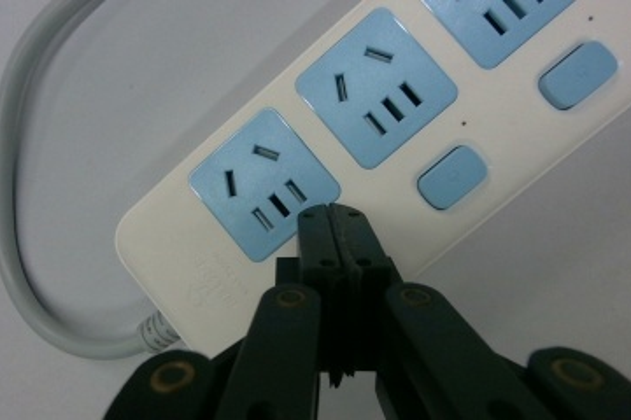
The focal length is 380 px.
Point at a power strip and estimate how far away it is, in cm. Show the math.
Pixel: (440, 98)
Edges: (320, 39), (473, 229)
Apparent span = sqrt((473 - 320)^2 + (229 - 39)^2) = 244 px
Physical span: about 6.9 cm
Distance = focal length * physical span / apparent span = 380 * 6.9 / 244 = 10.7 cm
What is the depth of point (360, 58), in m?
0.108
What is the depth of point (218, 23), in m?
0.144
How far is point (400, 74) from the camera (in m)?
0.106
